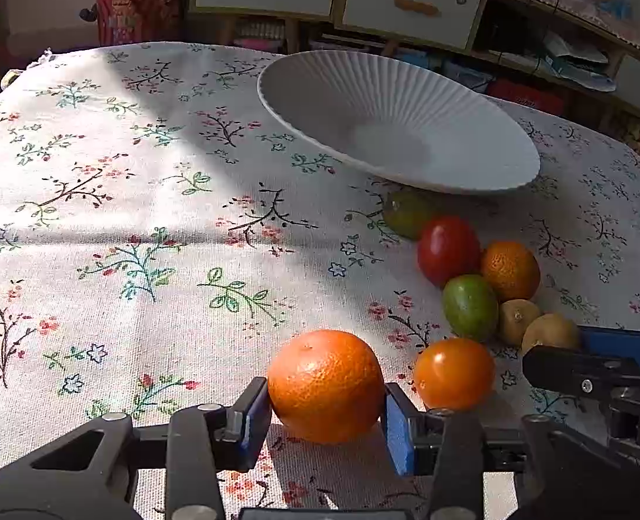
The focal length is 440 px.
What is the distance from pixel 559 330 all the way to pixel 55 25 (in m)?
1.699

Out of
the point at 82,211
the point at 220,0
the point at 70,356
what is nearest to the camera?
the point at 70,356

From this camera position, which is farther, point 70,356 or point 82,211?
point 82,211

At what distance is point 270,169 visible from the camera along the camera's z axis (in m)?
0.278

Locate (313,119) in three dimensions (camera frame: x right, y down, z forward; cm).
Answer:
(-0.5, -10.1, 30.2)

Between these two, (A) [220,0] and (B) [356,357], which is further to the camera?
(A) [220,0]

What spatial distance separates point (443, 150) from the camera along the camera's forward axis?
13.00 inches

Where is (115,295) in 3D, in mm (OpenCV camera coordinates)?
(-97, 15, 192)

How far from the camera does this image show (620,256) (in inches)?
11.61

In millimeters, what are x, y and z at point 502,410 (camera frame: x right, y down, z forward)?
(85, 68, 182)

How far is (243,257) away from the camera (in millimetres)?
222

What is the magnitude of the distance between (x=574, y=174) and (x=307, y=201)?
297 mm

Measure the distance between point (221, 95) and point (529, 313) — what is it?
294mm

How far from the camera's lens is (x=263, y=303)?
20.4cm

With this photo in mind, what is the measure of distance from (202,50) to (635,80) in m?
1.448

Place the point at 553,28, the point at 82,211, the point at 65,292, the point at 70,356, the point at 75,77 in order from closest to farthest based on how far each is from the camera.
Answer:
the point at 70,356
the point at 65,292
the point at 82,211
the point at 75,77
the point at 553,28

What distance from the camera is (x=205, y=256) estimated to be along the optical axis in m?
0.218

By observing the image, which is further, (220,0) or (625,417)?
(220,0)

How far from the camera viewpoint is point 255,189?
26.0 centimetres

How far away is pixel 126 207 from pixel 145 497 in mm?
161

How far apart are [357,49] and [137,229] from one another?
113.1cm

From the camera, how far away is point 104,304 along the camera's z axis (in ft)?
0.616

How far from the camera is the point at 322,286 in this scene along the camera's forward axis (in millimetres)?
219
